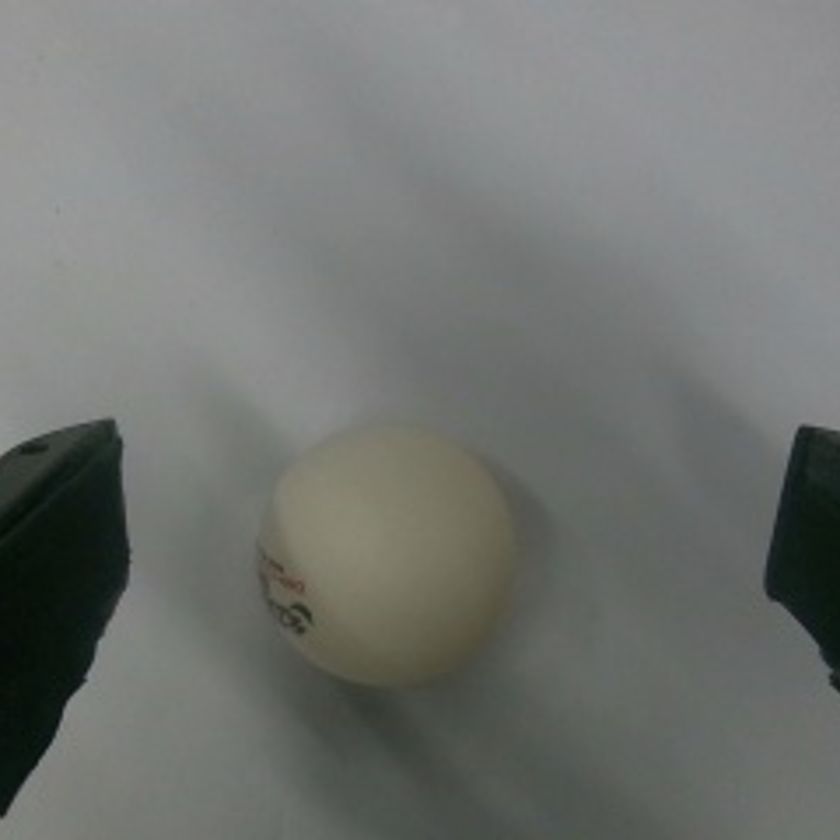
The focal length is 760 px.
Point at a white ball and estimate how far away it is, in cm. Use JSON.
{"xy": [390, 530], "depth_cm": 10.5}
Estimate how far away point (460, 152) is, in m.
0.16
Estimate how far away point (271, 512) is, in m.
0.11
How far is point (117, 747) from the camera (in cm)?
13.3
